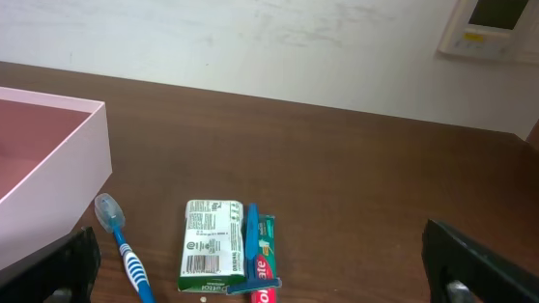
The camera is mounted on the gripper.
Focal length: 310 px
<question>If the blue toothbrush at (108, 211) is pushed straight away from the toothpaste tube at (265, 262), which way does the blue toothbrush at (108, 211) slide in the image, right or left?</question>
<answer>left</answer>
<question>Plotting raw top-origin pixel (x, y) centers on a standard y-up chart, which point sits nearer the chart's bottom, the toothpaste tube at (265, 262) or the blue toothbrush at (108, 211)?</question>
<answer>the blue toothbrush</answer>
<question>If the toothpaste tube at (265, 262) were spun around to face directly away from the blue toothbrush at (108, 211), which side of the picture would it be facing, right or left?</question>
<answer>right</answer>
